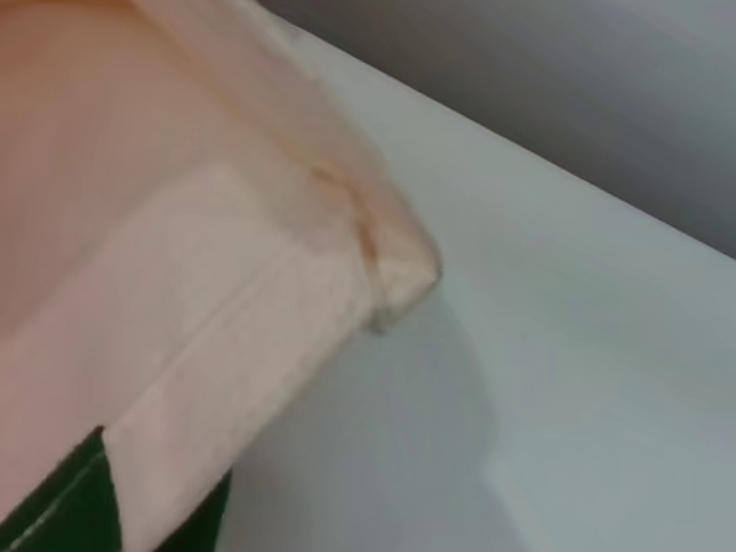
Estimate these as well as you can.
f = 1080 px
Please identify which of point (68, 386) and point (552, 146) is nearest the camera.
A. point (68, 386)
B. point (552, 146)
A. point (68, 386)
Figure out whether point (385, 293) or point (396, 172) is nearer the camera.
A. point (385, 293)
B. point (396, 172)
A. point (385, 293)
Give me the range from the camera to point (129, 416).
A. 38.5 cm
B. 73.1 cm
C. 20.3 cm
C. 20.3 cm
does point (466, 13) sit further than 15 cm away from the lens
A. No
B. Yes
B. Yes
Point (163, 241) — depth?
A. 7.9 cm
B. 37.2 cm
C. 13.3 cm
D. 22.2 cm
D. 22.2 cm
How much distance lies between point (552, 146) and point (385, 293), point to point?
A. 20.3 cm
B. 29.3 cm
A. 20.3 cm
